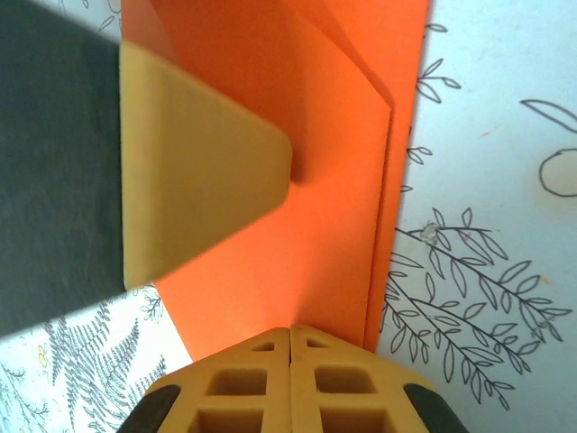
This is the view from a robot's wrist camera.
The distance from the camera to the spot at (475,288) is 6.8 cm.
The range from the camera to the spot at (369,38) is 7.0 cm.
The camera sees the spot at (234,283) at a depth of 10.2 cm.
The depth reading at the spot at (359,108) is 7.2 cm.
